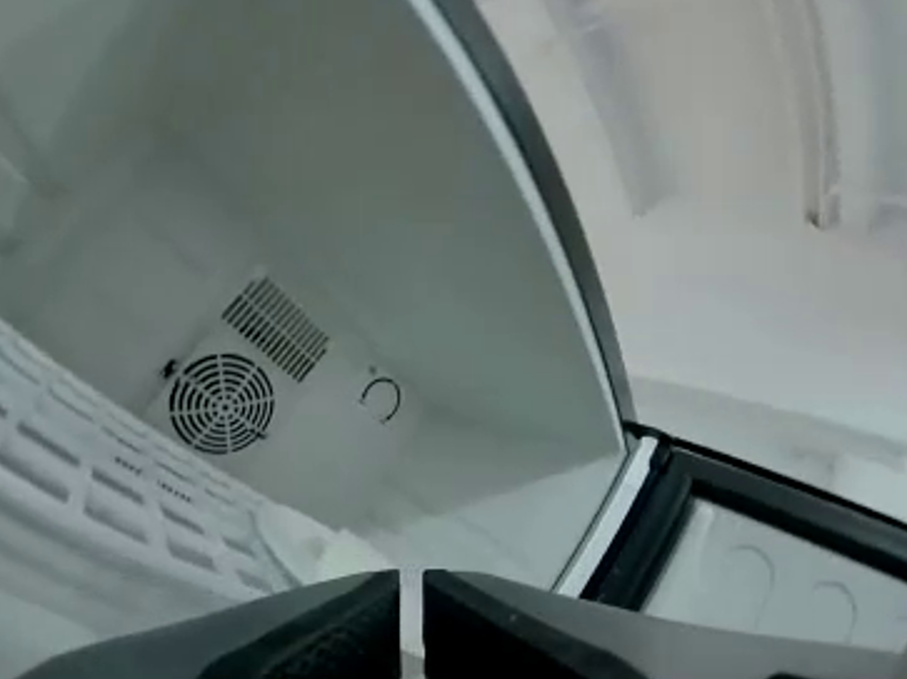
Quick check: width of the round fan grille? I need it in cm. About 8.0 cm.
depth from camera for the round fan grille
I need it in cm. About 26.6 cm.
